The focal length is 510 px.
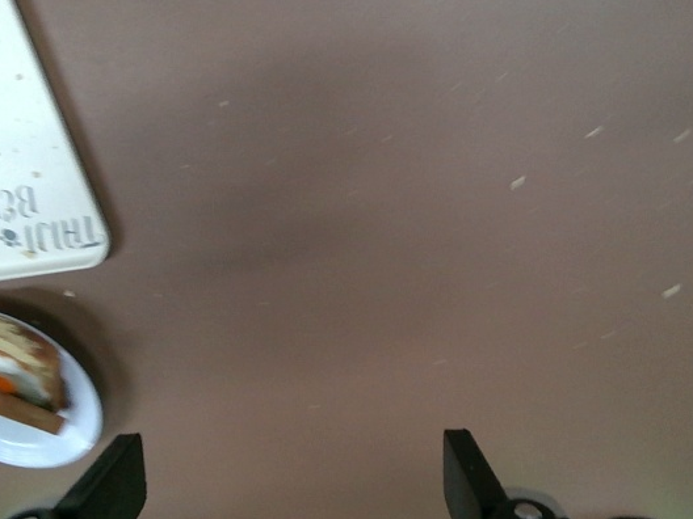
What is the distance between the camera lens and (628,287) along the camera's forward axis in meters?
0.454

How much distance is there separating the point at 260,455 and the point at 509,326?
1.044ft

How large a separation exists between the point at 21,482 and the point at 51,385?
0.248m

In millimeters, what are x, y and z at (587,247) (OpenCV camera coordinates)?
(206, -11, 439)

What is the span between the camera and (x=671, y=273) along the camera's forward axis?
44.4 cm

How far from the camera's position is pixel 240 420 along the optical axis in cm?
56.2

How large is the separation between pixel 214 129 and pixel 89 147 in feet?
0.380

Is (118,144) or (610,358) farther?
(610,358)

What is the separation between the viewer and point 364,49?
0.381m

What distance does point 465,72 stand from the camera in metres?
0.383

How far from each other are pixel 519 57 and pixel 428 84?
6.8 centimetres

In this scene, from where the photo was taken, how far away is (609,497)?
570 millimetres

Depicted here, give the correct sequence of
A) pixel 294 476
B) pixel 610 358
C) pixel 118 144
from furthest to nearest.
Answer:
1. pixel 294 476
2. pixel 610 358
3. pixel 118 144

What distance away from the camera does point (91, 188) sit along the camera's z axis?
44.9 cm

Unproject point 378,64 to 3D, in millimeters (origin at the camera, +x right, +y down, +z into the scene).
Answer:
(24, -148, 385)

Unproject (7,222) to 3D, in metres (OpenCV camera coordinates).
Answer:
(-0.321, -0.035, 0.466)

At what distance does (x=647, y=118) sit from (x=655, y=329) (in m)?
0.197

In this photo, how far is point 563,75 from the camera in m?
0.379

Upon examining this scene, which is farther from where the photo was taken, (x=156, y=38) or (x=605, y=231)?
(x=605, y=231)

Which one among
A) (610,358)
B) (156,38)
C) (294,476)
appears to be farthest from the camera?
(294,476)

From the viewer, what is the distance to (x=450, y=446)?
0.142 m

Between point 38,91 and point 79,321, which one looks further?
point 79,321

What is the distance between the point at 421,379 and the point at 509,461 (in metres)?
0.148
